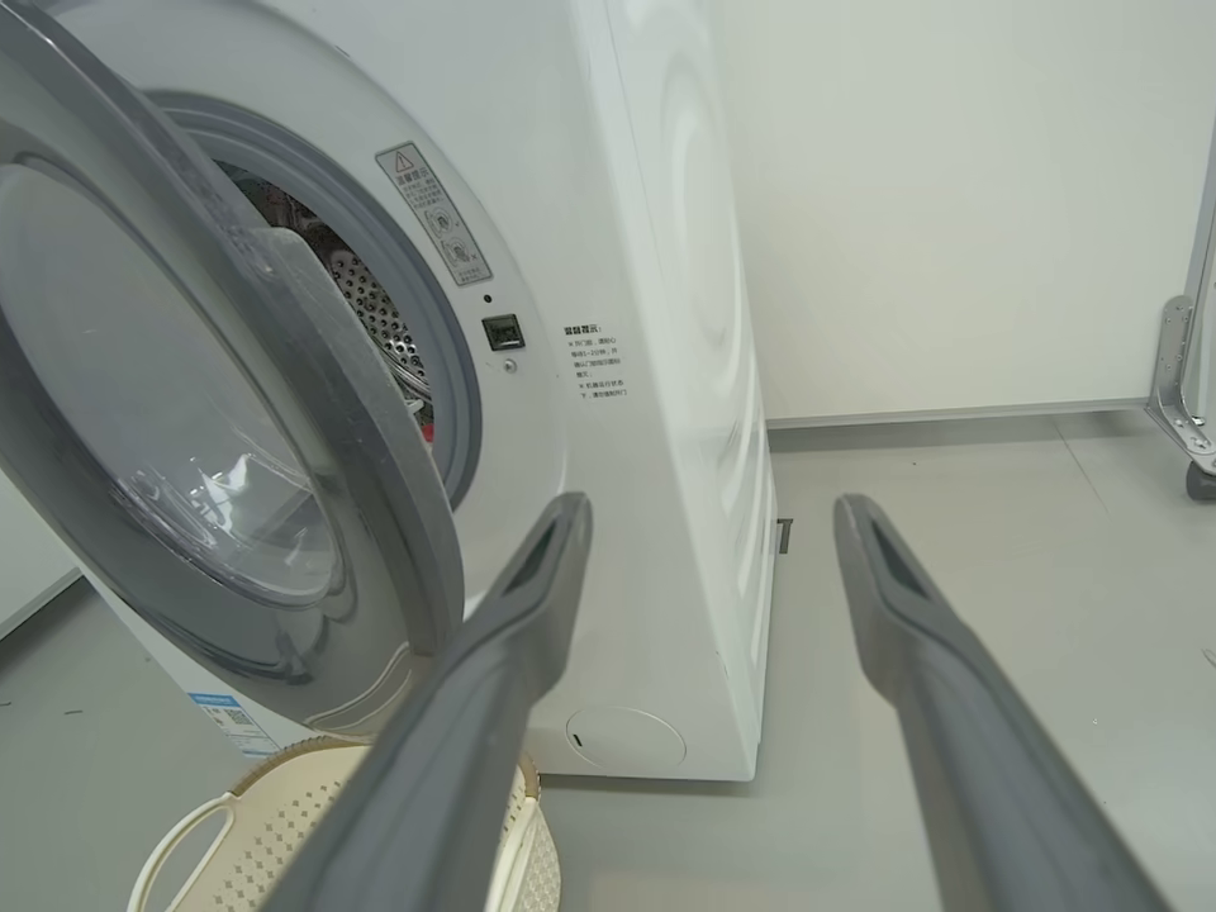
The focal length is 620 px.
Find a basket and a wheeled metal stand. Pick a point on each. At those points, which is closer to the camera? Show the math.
Basket: at (274, 806), depth ≈ 52.7 cm
Wheeled metal stand: at (1214, 466), depth ≈ 76.7 cm
Comparison: 52.7 < 76.7
Closer to the camera: basket
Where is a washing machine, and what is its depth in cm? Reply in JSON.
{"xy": [465, 153], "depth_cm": 30.1}
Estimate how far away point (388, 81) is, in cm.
28.5
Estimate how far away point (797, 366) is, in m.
0.942
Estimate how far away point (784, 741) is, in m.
0.616
